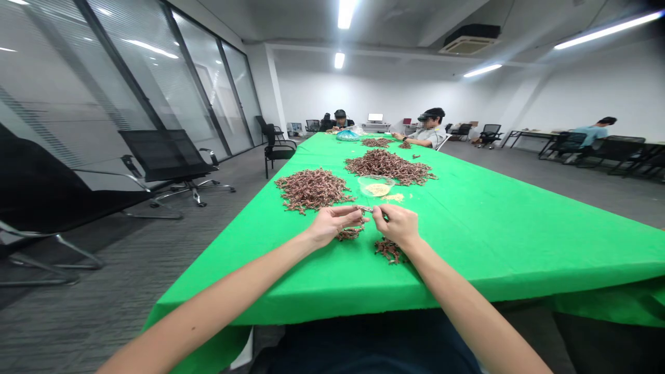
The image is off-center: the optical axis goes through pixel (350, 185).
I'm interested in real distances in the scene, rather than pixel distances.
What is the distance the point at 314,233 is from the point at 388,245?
17.8cm

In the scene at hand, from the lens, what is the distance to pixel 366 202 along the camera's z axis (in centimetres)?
57.1

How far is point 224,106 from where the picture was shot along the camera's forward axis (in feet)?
17.875

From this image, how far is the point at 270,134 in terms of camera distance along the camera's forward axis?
7.403 feet

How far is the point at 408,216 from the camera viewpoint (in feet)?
1.076

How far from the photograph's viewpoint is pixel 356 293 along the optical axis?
0.290 m

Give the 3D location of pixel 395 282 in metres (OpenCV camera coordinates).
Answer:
(0.082, 0.234, 0.299)

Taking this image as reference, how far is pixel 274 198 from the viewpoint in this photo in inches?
22.02

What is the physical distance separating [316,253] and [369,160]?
2.085ft

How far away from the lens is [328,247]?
371 millimetres

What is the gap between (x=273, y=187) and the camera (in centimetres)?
64.0

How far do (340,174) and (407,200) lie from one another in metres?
0.372

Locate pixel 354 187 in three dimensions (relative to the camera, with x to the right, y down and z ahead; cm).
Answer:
(1.5, 0.9, 67.6)

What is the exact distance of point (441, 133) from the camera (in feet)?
6.340

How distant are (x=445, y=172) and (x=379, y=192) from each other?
535 millimetres

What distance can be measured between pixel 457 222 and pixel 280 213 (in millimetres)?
507

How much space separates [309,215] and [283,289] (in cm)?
23.7

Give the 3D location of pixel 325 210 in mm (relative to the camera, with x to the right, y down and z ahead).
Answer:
(-54, 71, 358)
